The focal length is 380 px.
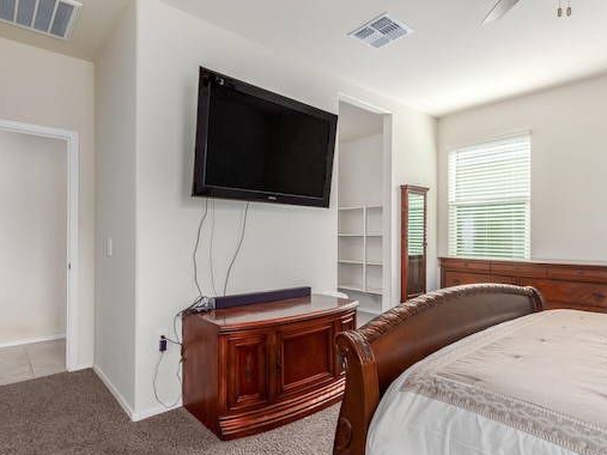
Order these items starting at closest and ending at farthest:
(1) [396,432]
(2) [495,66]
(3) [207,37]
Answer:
1. (1) [396,432]
2. (3) [207,37]
3. (2) [495,66]

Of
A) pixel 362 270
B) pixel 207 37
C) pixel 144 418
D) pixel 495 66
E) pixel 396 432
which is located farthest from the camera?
pixel 362 270

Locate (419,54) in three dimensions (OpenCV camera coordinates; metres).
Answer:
(1.00, -1.51, 3.38)

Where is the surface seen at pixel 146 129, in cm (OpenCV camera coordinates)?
(-104, -64, 244)

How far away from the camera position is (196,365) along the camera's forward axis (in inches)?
91.7

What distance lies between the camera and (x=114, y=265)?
2.74 metres

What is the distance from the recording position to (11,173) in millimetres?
3907

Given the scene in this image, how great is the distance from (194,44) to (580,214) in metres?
4.05

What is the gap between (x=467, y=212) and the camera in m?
4.90

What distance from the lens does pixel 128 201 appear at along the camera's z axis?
2500 mm

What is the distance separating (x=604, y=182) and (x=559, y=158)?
0.47 m

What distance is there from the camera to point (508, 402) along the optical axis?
3.42 feet

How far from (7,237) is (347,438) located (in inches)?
170

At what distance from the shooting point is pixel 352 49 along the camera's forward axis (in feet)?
10.7

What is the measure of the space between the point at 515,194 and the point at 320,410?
11.3 feet

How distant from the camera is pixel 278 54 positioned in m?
3.25

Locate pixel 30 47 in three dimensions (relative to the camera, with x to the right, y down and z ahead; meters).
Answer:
(-2.20, -1.45, 2.94)

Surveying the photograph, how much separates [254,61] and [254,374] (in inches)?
94.3

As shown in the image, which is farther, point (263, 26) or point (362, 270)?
point (362, 270)

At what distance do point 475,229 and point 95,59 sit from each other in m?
4.51

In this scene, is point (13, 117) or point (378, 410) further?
point (13, 117)

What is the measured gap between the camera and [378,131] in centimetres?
540

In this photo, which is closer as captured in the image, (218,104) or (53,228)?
(218,104)
